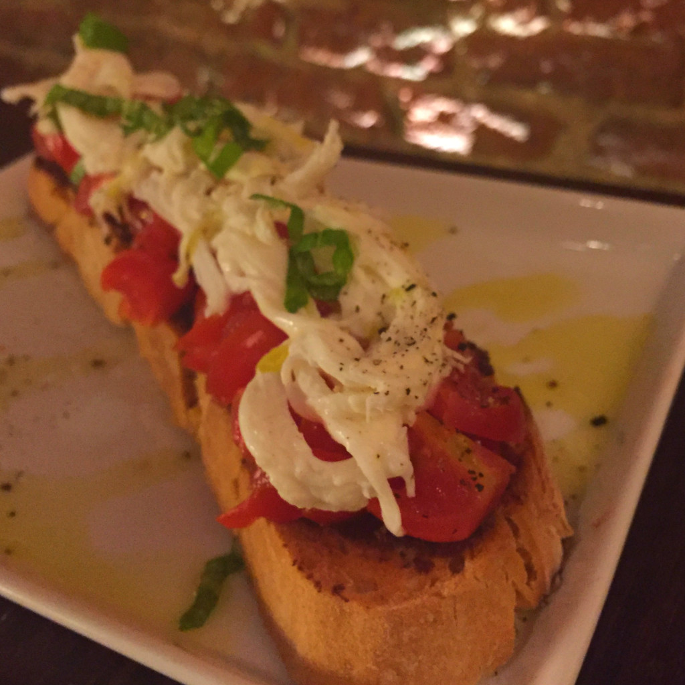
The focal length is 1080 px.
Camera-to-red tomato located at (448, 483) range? about 0.193 metres
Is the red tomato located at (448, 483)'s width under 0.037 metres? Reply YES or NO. YES
